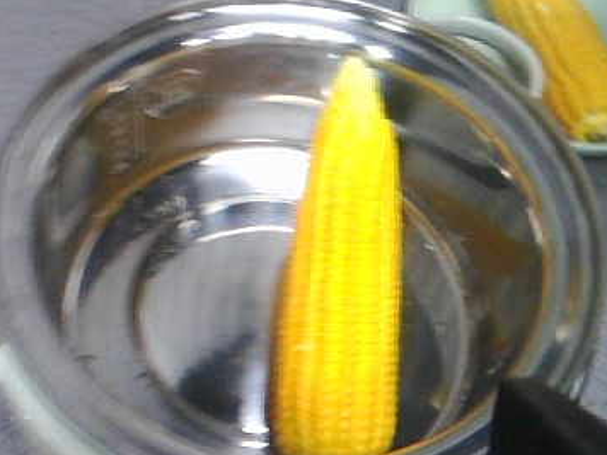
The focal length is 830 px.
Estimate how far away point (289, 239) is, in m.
0.45
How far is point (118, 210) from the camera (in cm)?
40.5
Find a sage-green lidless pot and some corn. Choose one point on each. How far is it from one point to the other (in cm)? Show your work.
Sage-green lidless pot: at (152, 171), depth ≈ 41.6 cm
Corn: at (592, 97), depth ≈ 48.7 cm
Difference in the image plane ≈ 25.4 cm
Depth difference = 48.7 - 41.6 = 7.1 cm
Straight-line distance = √(difference in the image plane² + depth difference²) = √(25.4² + 7.1²) = 26.4 cm
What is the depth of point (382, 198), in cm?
35.2
